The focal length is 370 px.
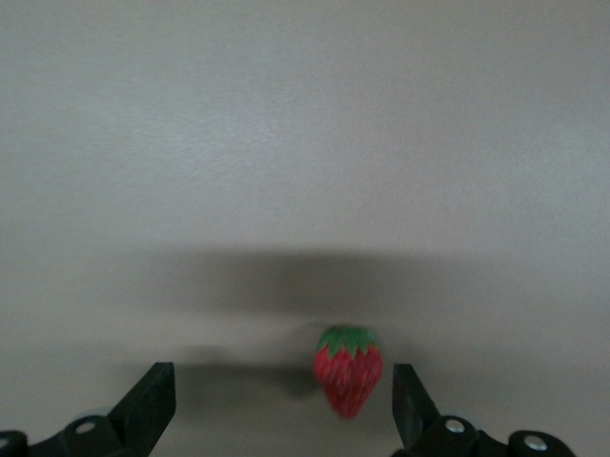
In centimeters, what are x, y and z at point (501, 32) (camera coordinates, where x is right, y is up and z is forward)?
(9.7, 10.0, 18.3)

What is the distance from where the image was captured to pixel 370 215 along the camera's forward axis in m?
0.184

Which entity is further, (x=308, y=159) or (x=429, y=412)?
(x=308, y=159)

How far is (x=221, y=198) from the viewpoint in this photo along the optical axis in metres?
0.177

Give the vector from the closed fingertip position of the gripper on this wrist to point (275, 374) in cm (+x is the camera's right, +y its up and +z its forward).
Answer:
(-0.6, -0.9, 2.1)

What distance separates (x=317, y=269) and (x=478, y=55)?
0.134 meters

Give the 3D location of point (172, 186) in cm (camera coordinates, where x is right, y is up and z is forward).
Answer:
(-6.4, 2.2, 17.4)

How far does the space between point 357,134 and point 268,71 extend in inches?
2.05

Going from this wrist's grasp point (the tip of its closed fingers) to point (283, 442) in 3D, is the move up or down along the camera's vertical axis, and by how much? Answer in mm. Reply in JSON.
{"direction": "down", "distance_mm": 45}

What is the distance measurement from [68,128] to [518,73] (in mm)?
220

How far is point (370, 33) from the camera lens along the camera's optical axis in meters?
0.178

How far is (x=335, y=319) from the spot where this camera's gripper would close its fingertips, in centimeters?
3.7

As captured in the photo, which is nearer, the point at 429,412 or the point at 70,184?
the point at 429,412

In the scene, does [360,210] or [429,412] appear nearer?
[429,412]

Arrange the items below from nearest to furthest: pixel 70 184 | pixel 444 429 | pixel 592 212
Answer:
pixel 444 429 → pixel 70 184 → pixel 592 212

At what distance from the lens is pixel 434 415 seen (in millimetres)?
114

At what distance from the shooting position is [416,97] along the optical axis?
0.182m

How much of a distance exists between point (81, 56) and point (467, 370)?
9.62 inches

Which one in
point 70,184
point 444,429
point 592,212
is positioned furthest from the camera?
point 592,212

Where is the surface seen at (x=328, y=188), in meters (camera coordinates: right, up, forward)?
(0.010, 0.021, 0.181)

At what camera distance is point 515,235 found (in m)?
0.192

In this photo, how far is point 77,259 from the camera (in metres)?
0.173

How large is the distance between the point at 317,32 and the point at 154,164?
0.327 ft

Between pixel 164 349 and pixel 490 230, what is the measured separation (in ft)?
0.573

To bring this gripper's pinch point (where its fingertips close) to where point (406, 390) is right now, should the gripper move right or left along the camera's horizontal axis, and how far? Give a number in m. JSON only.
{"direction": "right", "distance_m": 0.045}

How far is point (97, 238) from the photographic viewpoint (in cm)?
17.3

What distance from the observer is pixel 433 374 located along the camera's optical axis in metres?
0.193
